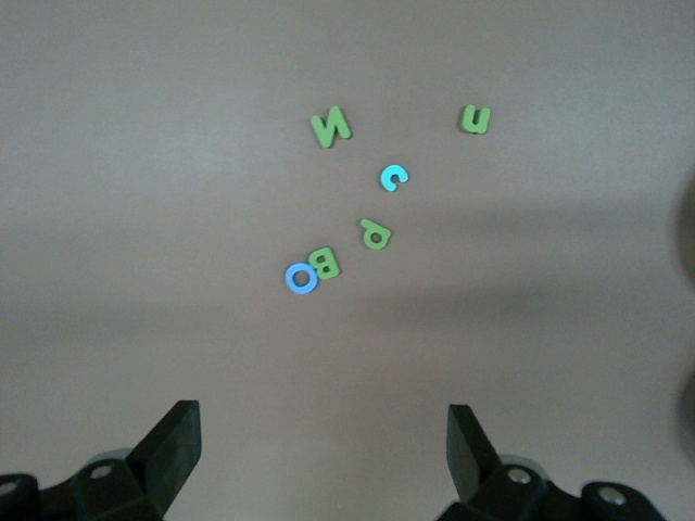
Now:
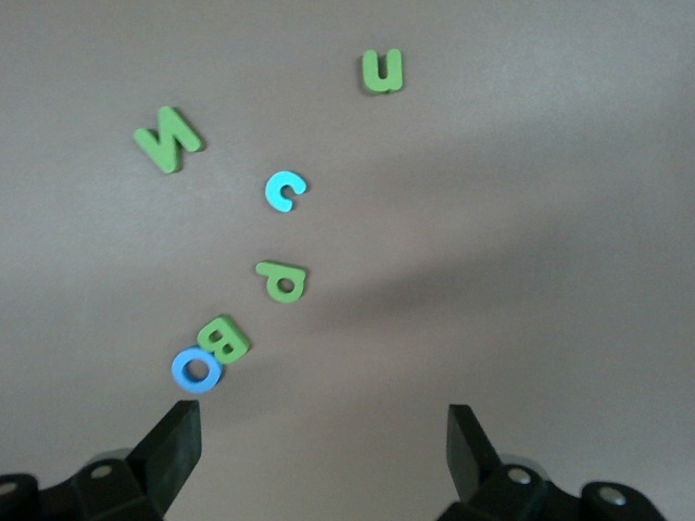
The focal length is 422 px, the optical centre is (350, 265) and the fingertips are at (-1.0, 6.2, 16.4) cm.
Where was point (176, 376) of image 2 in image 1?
[287, 278]
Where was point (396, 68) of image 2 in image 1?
[485, 120]
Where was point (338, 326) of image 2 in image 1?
[401, 273]
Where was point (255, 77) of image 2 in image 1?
[395, 102]
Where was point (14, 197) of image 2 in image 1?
[222, 137]
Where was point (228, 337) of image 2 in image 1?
[329, 261]
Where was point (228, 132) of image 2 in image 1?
[368, 132]
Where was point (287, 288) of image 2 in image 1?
[376, 240]
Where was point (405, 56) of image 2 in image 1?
[492, 114]
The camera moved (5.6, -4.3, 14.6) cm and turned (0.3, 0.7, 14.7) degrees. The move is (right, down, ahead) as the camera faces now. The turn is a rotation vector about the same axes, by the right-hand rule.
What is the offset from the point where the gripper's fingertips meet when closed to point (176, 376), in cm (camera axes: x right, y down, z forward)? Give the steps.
Same point in image 1: (287, 278)
Lens distortion: small
With the camera's turn undone = (287, 278) rotated by (-0.3, -0.7, -14.7) degrees = (287, 296)
Disparity in x = 287 − 176 = 111 px
Pixels from centre = 287 − 350 = -63 px
Depth = (focal length × move right − pixels from centre × move ahead) ÷ disparity = (422 × 5.6 − (-63) × 14.6) ÷ 111 = (2363.2 − (-919.8)) ÷ 111 = 3283 ÷ 111 = 29.6 cm
Right of the camera = (x − centre x) × depth ÷ focal length = (176 − 350) × 29.6 ÷ 422 = -12.2 cm
Down from the camera = (y − centre y) × depth ÷ focal length = (376 − 265) × 29.6 ÷ 422 = 7.8 cm
From the fingertips = (right, down, depth) − fingertips = (-12.2, 7.8, 29.6) − (-1.0, 6.2, 16.4) = (-11.2, 1.6, 13.2) cm
Between the fingers? no
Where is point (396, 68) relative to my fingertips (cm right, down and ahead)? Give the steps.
Same point in image 1: (485, 120)
Lens distortion: small
With the camera's turn undone = (485, 120) rotated by (-0.3, -0.7, -14.7) degrees = (438, 94)
Disparity in x = 438 − 396 = 42 px
Pixels from centre = 438 − 350 = 88 px
Depth = (focal length × move right − pixels from centre × move ahead) ÷ disparity = (422 × 5.6 − 88 × 14.6) ÷ 42 = (2363.2 − 1284.8) ÷ 42 = 1078.4 ÷ 42 = 25.7 cm
Right of the camera = (x − centre x) × depth ÷ focal length = (396 − 350) × 25.7 ÷ 422 = 2.8 cm
Down from the camera = (y − centre y) × depth ÷ focal length = (68 − 265) × 25.7 ÷ 422 = -12.0 cm
From the fingertips = (right, down, depth) − fingertips = (2.8, -12.0, 25.7) − (-1.0, 6.2, 16.4) = (3.8, -18.2, 9.3) cm
Between the fingers? no
